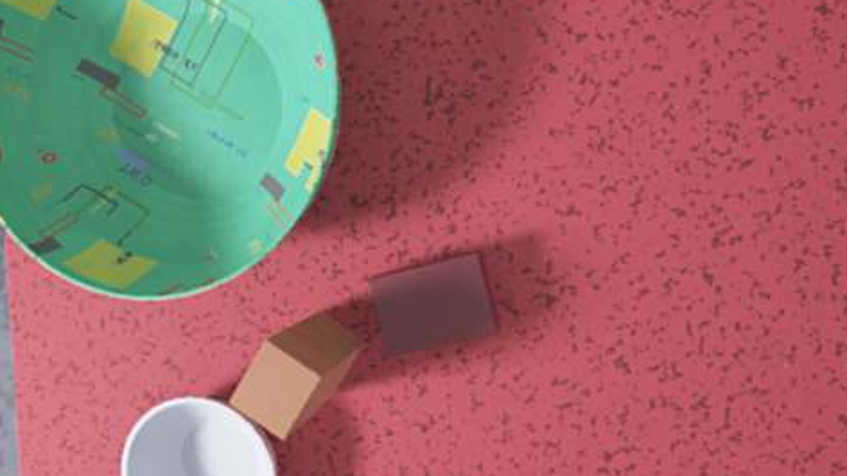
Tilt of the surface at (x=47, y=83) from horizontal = 45 deg
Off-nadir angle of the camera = 10 deg
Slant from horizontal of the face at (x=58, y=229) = 62 deg
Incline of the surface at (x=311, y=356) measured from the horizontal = 89 deg
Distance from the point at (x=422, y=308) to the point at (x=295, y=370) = 0.095 m
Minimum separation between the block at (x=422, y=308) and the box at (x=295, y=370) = 0.019 m
